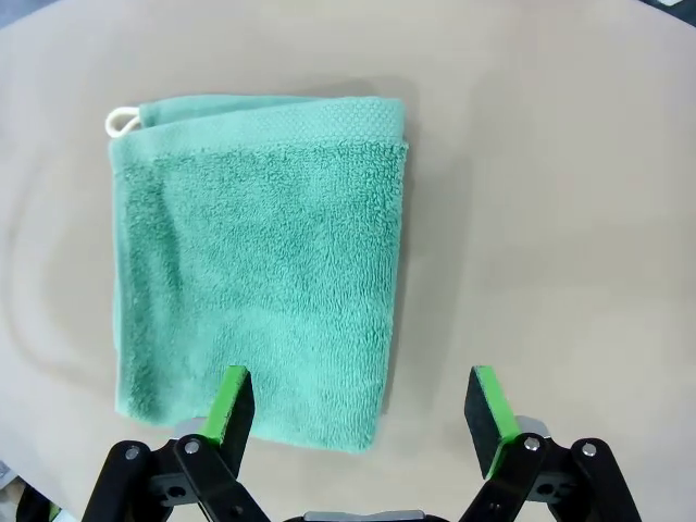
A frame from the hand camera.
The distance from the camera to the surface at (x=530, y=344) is 200 mm.
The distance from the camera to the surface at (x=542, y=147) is 178 mm.
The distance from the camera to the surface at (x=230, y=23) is 193 mm.
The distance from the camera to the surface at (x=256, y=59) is 196 mm.
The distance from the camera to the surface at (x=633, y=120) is 162 mm.
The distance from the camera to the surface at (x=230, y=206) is 197 mm.
